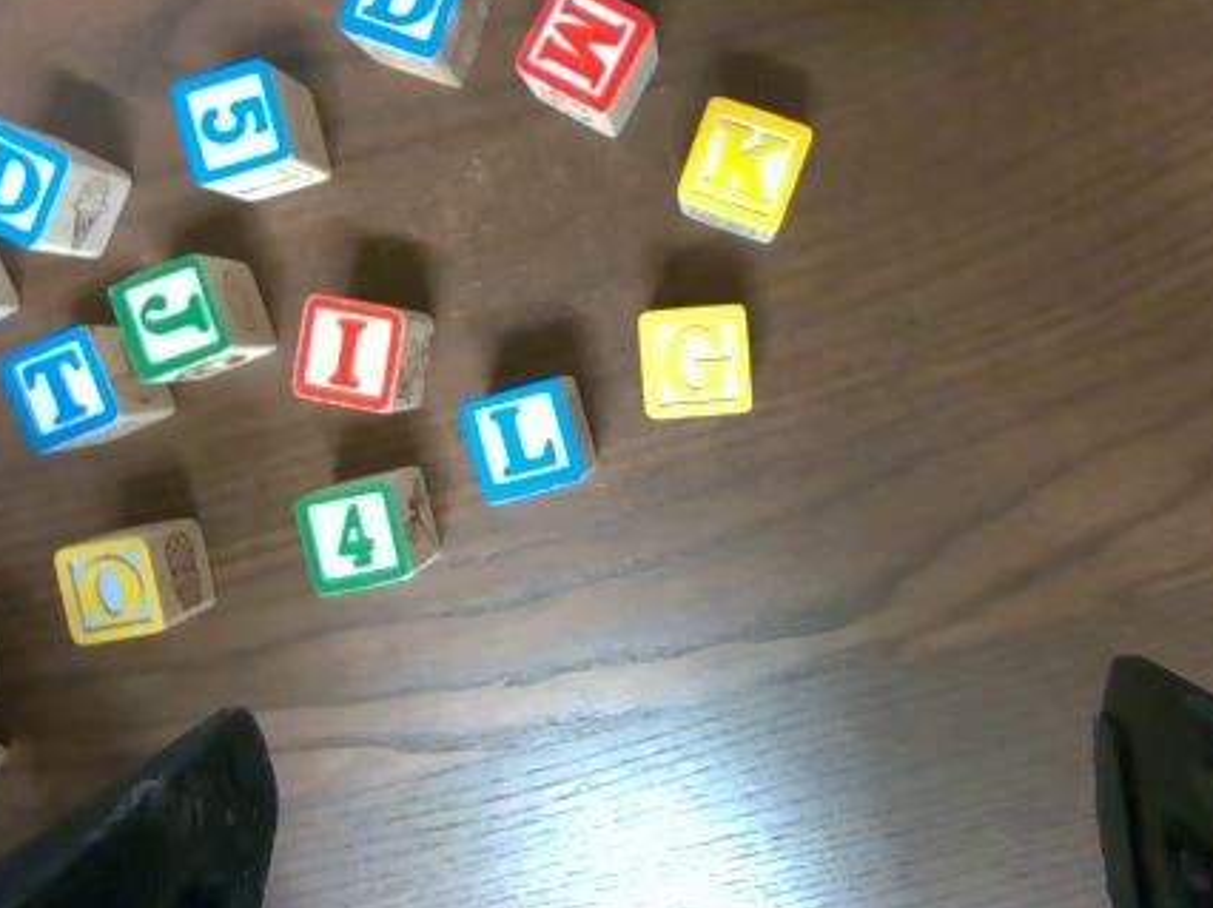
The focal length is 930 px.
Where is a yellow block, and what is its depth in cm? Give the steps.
Pixel: (693, 340)
Edges: (691, 307), (699, 412)
Apparent size = √((699 − 691)² + (412 − 307)²) = 105 px
Real size ≈ 3.0 cm
Distance = focal length × real size ÷ apparent size = 930 × 3.0 ÷ 105 = 26.6 cm
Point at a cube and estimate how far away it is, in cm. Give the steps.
Pixel: (41, 189)
Edges: (20, 242), (59, 144)
Apparent size = √((59 − 20)² + (242 − 144)²) = 105 px
Real size ≈ 3.1 cm
Distance = focal length × real size ÷ apparent size = 930 × 3.1 ÷ 105 = 27.5 cm
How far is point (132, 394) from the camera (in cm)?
28.1
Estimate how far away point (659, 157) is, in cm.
28.8
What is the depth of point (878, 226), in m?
0.29
